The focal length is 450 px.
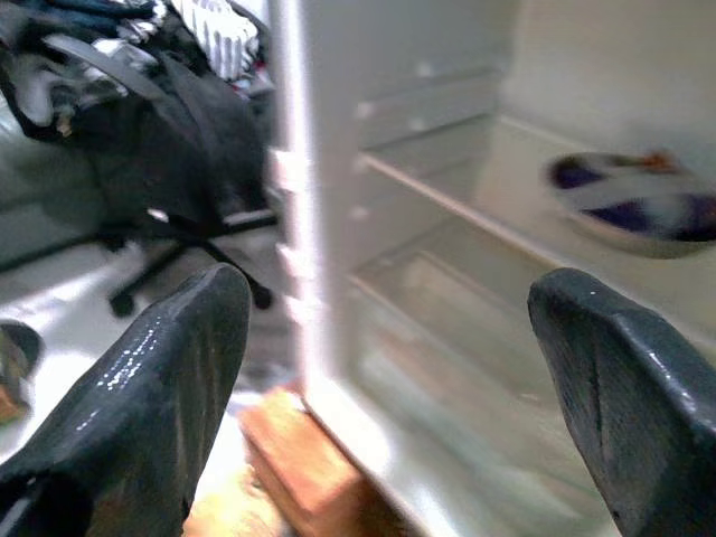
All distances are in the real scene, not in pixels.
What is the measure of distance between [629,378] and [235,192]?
35.27 inches

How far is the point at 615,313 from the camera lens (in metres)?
0.072

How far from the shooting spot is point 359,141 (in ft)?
1.520

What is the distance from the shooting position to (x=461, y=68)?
0.504m

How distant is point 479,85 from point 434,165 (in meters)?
0.105

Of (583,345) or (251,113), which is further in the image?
(251,113)

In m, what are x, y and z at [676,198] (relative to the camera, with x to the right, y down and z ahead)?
(0.273, -0.056, 0.388)

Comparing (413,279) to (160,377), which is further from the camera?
(413,279)

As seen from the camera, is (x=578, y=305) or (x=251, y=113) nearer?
(x=578, y=305)

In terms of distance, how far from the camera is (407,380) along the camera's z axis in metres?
0.578

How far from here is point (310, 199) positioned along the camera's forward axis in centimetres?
46.3

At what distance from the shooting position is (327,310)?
0.589 meters

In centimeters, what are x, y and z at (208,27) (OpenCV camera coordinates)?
(-30.9, -48.8, 93.1)

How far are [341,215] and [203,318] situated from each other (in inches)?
17.13

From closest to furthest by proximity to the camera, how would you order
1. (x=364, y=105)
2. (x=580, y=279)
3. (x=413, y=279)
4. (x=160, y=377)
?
(x=160, y=377)
(x=580, y=279)
(x=364, y=105)
(x=413, y=279)

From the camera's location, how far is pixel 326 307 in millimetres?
582

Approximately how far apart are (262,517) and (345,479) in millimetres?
227

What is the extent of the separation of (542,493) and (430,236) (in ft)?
1.133

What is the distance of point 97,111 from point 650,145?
876 mm

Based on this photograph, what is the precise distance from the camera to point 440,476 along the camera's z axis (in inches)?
23.96

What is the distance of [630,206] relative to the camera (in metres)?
0.373

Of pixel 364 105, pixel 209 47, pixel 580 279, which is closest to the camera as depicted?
pixel 580 279

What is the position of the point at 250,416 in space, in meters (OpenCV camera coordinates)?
(-0.175, 0.246, 0.729)
